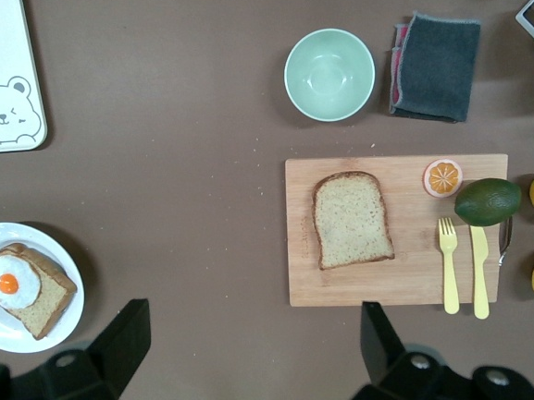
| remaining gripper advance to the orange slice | 36.5 centimeters |
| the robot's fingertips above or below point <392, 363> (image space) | above |
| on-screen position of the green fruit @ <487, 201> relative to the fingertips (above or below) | above |
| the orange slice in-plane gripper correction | right 25.2 centimeters and up 2.0 centimeters |
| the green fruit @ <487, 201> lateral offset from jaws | right 28.8 centimeters |
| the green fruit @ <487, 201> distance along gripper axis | 31.2 centimeters |
